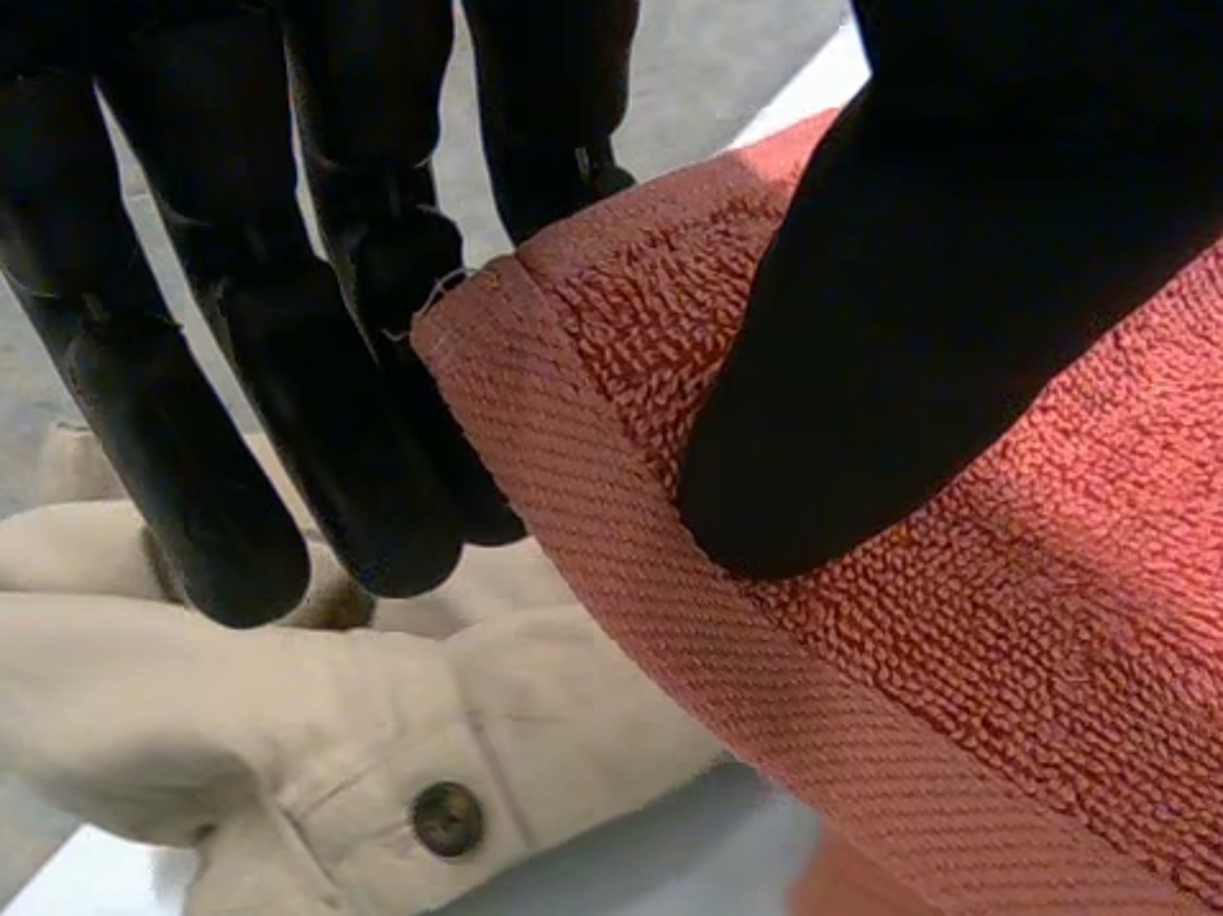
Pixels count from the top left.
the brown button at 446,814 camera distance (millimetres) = 238
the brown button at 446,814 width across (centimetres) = 2
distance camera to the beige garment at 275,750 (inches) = 10
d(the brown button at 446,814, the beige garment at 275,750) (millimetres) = 54
